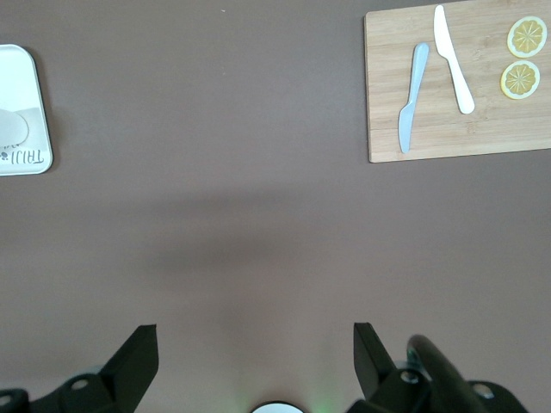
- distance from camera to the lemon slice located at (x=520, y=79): 20.9 in
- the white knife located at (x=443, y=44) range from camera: 20.7 in
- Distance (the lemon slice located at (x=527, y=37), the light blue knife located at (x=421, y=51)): 6.4 in
